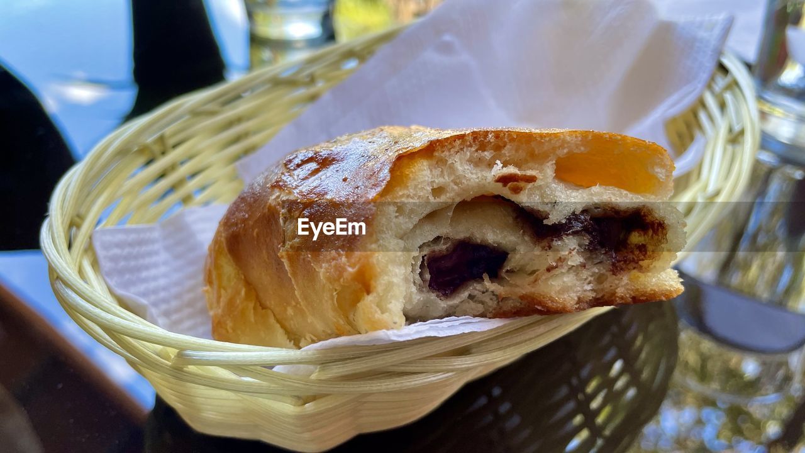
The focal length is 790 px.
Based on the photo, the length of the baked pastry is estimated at 10.0 cm.
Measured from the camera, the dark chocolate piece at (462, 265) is 16.8 cm away.
